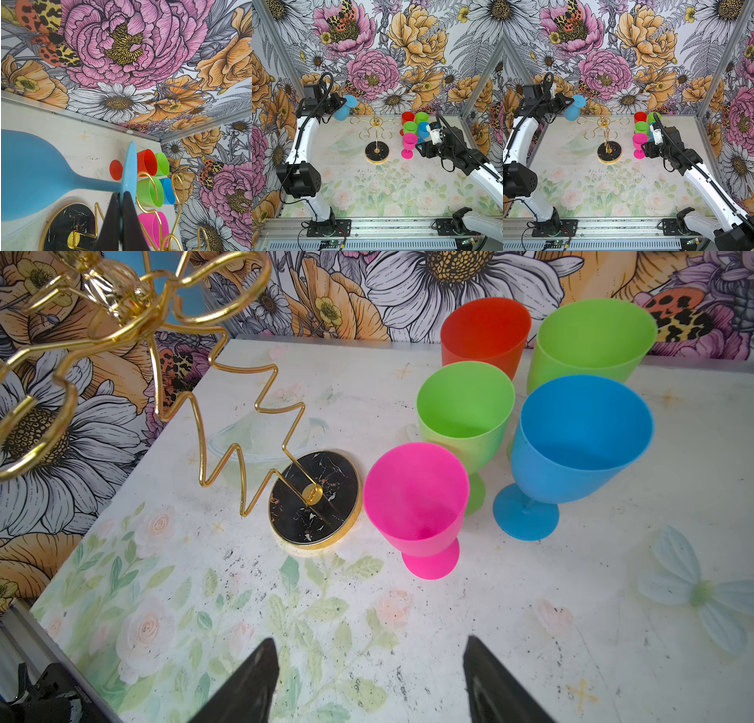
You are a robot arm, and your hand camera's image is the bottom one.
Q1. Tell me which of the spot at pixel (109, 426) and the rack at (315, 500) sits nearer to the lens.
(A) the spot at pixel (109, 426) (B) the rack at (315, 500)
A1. (B)

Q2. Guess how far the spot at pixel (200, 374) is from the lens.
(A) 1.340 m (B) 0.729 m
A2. (B)

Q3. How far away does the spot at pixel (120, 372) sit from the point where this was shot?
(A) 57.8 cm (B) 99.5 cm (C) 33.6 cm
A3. (A)

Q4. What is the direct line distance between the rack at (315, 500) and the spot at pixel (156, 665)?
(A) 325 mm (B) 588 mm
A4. (A)

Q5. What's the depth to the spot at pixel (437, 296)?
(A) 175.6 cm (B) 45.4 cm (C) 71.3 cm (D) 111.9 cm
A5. (B)

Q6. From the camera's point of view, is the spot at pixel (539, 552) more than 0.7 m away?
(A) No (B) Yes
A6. (A)

